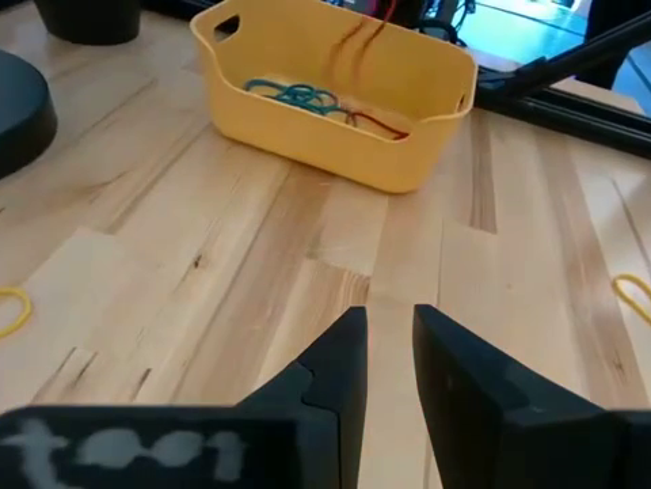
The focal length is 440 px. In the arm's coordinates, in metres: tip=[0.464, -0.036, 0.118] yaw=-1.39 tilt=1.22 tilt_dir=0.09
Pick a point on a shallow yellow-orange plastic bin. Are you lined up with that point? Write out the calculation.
Shallow yellow-orange plastic bin: at (419, 72)
Where the gripper would land if lowered straight down: below the picture
Gap right in the picture ≈ 0.058 m
Gap up in the picture ≈ 0.328 m
Picture right, in the arm's axes = (cos(yaw), sin(yaw)) = (cos(-1.39), sin(-1.39)) = (0.180, -0.984)
Picture up, in the arm's axes = (-sin(yaw), cos(yaw)) = (0.984, 0.180)
Move = gap right * picture right + gap up * picture up = 0.058 * (0.180, -0.984) + 0.328 * (0.984, 0.180) = (0.333, 0.002) m
New position = tip + move = (0.464, -0.036) + (0.333, 0.002) = (0.797, -0.034) m
Distance to move = sqrt(0.333^2 + 0.002^2) = 0.333 m
Lined up (within 0.02 m)? 0.333 >= 0.02, so no
